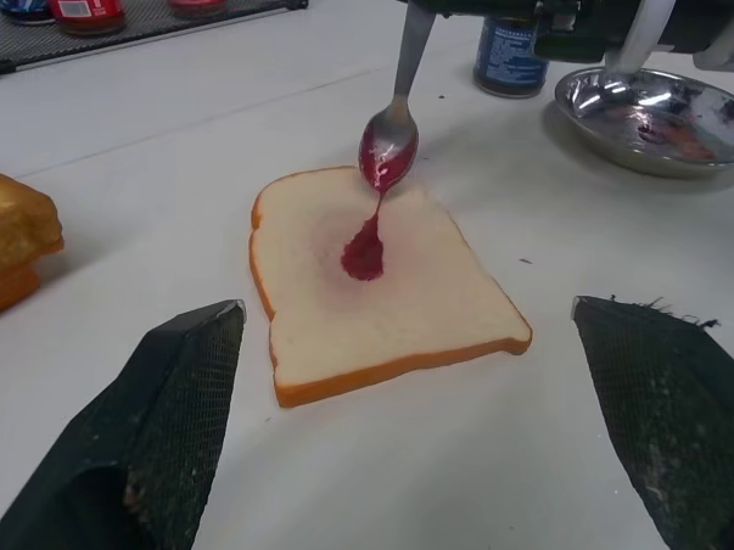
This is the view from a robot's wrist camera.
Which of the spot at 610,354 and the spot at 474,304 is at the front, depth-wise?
The spot at 610,354.
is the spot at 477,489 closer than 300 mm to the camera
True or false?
True.
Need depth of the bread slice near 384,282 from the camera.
220 mm.
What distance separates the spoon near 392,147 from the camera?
240 mm.
